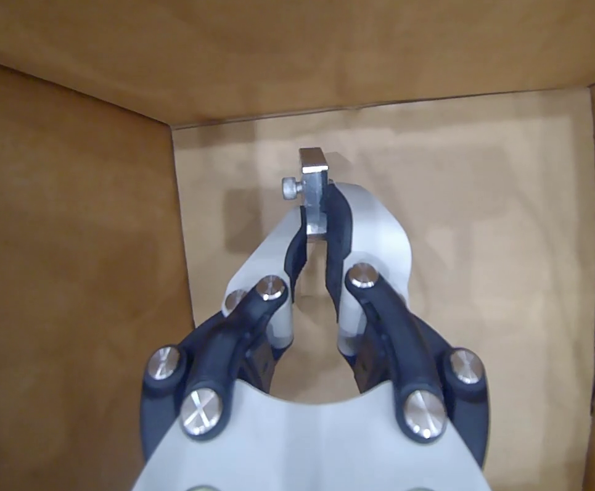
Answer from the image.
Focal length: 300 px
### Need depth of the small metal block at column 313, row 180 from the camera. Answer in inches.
4.8 in.

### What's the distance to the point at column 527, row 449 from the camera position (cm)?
15.7 cm.

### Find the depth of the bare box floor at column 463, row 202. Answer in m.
0.139 m.

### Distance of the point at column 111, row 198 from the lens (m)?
0.129 m.

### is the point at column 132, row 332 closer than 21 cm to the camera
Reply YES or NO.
YES.

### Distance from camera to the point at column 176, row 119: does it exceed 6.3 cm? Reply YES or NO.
YES.

